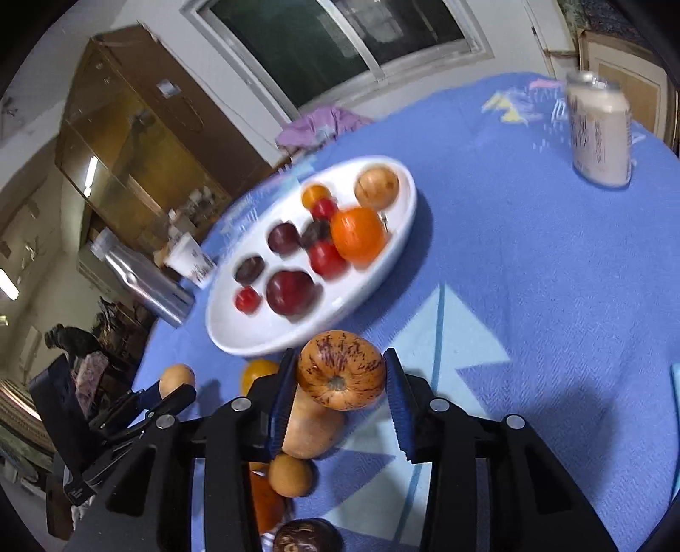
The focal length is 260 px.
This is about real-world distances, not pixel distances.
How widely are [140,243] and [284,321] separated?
2.04 meters

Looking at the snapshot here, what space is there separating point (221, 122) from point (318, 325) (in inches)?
58.48

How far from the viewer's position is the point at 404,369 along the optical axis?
0.15 meters

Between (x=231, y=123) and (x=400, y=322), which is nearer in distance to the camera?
(x=400, y=322)

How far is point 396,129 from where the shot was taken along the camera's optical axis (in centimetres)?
38.0

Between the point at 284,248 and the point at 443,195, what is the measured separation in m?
0.17

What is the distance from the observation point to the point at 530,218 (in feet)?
0.51

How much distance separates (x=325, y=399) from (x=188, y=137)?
132.6 centimetres

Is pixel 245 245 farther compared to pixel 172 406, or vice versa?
pixel 245 245

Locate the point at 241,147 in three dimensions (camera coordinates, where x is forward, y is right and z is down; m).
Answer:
(1.231, -0.562, -0.795)

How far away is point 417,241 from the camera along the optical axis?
208 mm

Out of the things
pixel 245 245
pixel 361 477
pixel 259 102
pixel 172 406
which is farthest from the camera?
pixel 259 102

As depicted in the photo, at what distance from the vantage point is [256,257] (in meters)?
0.30

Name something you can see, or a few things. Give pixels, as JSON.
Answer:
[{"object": "pale can", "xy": [599, 136]}]

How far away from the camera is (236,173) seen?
1.19 m

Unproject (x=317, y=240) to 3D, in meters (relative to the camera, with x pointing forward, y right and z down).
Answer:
(0.249, -0.024, -0.048)

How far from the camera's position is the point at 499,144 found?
8.72 inches

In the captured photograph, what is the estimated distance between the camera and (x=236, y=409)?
0.237 feet
